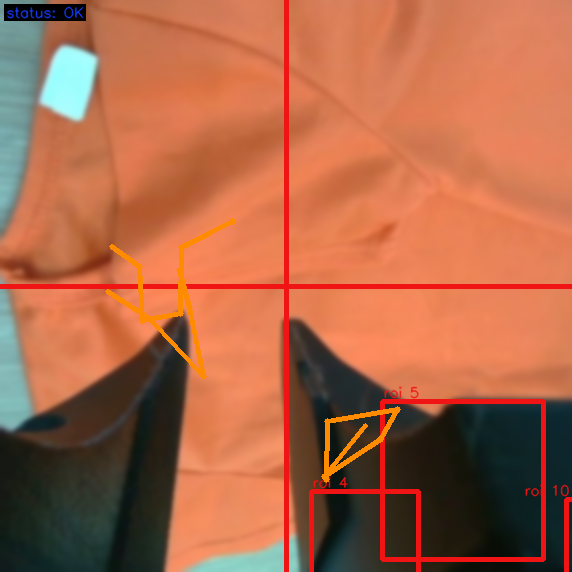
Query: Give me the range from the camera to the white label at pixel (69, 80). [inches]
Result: 8.0
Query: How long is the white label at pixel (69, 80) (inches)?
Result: 1.1
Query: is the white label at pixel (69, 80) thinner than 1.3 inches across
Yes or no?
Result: yes
